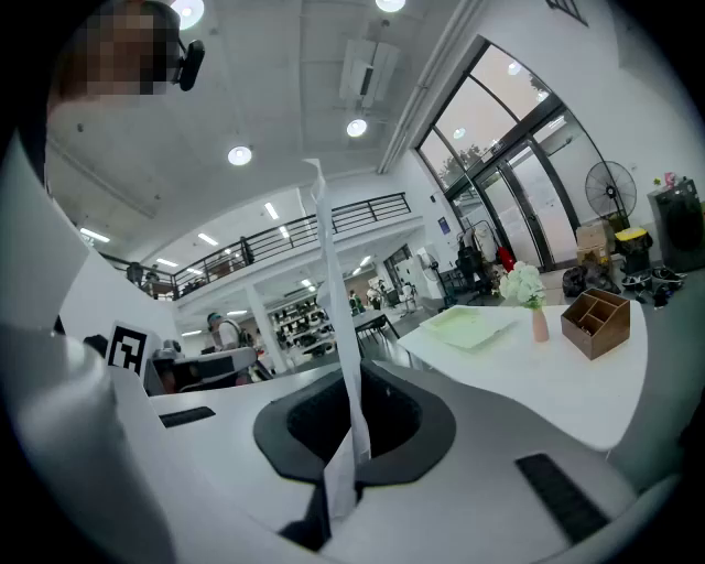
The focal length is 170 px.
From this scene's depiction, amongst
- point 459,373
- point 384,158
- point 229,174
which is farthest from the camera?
point 384,158

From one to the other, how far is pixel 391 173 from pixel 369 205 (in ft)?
5.74

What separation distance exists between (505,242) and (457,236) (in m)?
1.15

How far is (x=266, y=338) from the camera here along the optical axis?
365.1cm

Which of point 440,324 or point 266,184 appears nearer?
point 440,324

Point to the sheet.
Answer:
(329, 275)

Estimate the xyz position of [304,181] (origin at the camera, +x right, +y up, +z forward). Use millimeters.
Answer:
(-1668, 2910, 4396)

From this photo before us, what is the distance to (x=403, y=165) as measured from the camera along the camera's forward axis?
4578mm

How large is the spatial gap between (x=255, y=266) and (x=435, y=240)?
498.5 cm

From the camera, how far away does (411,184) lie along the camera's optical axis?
4648 mm

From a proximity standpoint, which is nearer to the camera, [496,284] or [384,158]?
[496,284]

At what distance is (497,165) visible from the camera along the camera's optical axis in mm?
2407

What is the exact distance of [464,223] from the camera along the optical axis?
3.85 metres

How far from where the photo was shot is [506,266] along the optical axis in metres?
2.75

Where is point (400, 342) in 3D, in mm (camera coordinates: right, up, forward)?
(269, -427, 1073)

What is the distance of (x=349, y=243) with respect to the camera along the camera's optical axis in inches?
171.95

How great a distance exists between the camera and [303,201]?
4.67m

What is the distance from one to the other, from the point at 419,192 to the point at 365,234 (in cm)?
212.2
